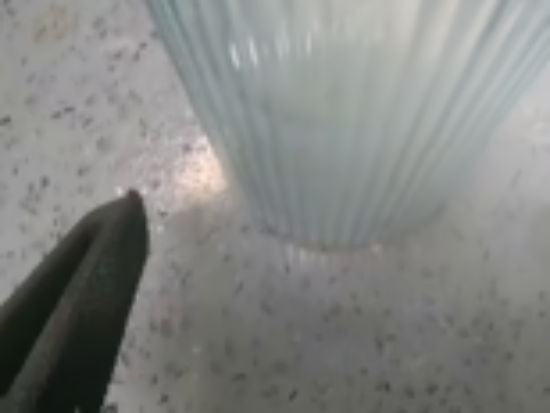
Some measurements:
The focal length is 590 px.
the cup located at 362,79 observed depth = 78 millimetres
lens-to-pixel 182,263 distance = 161 millimetres
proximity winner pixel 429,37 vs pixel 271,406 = pixel 429,37
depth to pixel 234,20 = 73 millimetres
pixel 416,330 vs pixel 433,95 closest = pixel 433,95
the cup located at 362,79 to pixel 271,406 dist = 96 millimetres
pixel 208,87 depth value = 99 millimetres
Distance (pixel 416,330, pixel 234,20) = 103 millimetres
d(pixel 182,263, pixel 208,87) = 73 millimetres
